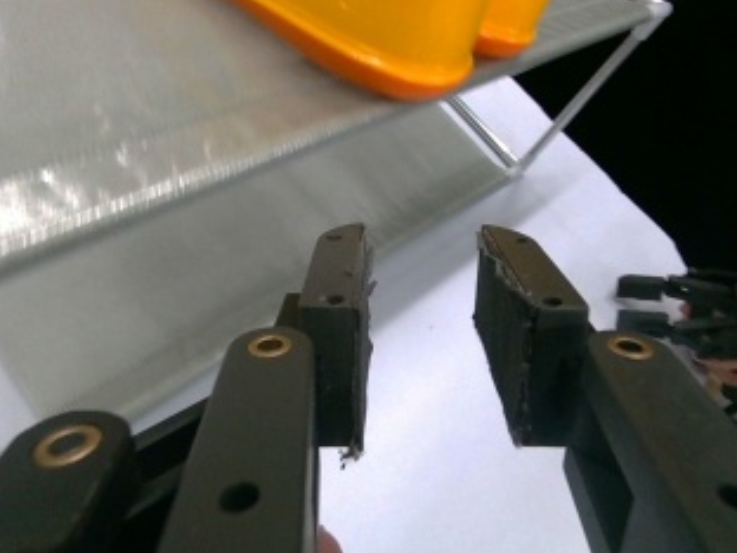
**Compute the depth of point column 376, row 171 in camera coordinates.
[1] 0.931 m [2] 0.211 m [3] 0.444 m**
[3]

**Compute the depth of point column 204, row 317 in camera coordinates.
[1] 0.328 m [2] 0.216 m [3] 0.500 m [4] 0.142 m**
[1]

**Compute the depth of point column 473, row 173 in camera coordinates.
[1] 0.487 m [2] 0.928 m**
[1]

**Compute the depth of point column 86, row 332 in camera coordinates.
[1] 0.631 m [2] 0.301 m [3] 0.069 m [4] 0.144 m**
[2]

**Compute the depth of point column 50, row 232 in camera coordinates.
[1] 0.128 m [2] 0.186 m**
[1]

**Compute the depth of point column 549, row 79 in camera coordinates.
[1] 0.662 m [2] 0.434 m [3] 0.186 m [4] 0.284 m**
[1]

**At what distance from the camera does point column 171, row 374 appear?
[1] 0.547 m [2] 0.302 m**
[2]

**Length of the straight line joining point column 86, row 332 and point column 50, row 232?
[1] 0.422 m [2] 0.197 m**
[2]

